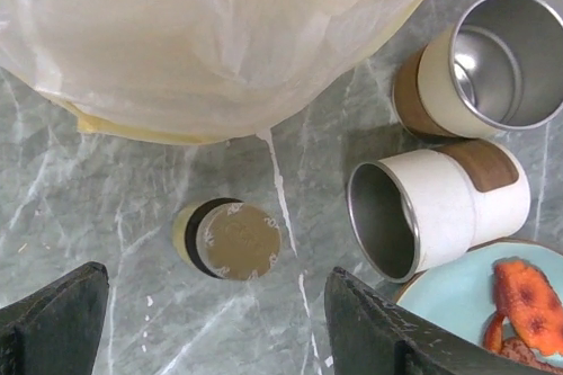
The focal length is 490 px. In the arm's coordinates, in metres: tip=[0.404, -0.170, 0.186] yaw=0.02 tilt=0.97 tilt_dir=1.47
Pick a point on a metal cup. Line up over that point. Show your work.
Metal cup: pixel (485, 82)
Going straight down, the gripper lands at: (207, 270)
Error right in the picture ~ 0.208 m
Error up in the picture ~ 0.126 m
Picture right, in the arm's axes = (cos(yaw), sin(yaw)) = (cos(0.02), sin(0.02)) = (1.000, 0.020)
Picture up, in the arm's axes = (-sin(yaw), cos(yaw)) = (-0.020, 1.000)
Move = error right * picture right + error up * picture up = 0.208 * (1.000, 0.020) + 0.126 * (-0.020, 1.000) = (0.205, 0.130) m
New position = tip + move = (0.404, -0.170) + (0.205, 0.130) = (0.609, -0.040) m
Distance to move = sqrt(0.205**2 + 0.130**2) = 0.243 m
Already lined up (within 0.02 m)? 0.243 >= 0.02, so no
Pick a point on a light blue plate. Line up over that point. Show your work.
Light blue plate: pixel (445, 296)
Going straight down, the gripper lands at: (207, 270)
Error right in the picture ~ 0.180 m
Error up in the picture ~ -0.023 m
Picture right, in the arm's axes = (cos(yaw), sin(yaw)) = (cos(0.02), sin(0.02)) = (1.000, 0.020)
Picture up, in the arm's axes = (-sin(yaw), cos(yaw)) = (-0.020, 1.000)
Move = error right * picture right + error up * picture up = 0.180 * (1.000, 0.020) + (-0.023) * (-0.020, 1.000) = (0.180, -0.019) m
New position = tip + move = (0.404, -0.170) + (0.180, -0.019) = (0.584, -0.189) m
Distance to move = sqrt(0.180**2 + (-0.019)**2) = 0.181 m
Already lined up (within 0.02 m)? 0.181 >= 0.02, so no
